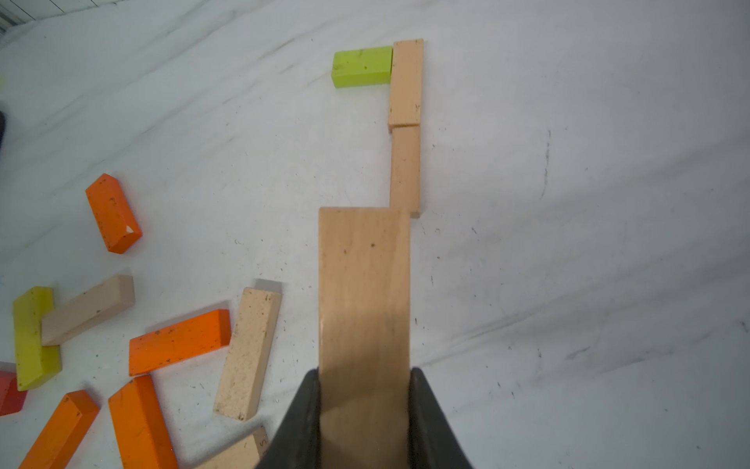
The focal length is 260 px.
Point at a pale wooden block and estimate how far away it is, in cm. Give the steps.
Position in the image: (240, 385)
Endpoints: (228, 349), (267, 358)
Span in the image = sqrt((267 - 228)**2 + (358 - 349)**2) = 40 px
Physical span ~ 3.2 cm
Distance from the camera = focal length * physical span / span in the image = 260 * 3.2 / 40 = 20.8 cm
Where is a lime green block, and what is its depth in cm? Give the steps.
Position in the image: (360, 67)
Endpoints: (332, 69), (391, 64)
Span in the image = sqrt((391 - 332)**2 + (69 - 64)**2) = 59 px
Physical span ~ 5.9 cm
Distance from the camera = focal length * physical span / span in the image = 260 * 5.9 / 59 = 26.0 cm
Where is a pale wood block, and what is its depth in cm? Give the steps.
Position in the image: (363, 237)
Endpoints: (319, 338), (409, 338)
Span in the image = 409 - 319 = 90 px
Physical span ~ 2.9 cm
Distance from the camera = focal length * physical span / span in the image = 260 * 2.9 / 90 = 8.4 cm
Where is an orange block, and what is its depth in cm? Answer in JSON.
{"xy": [118, 227], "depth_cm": 26.8}
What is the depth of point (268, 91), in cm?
29.7
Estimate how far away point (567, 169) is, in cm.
20.9
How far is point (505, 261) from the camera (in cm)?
19.9
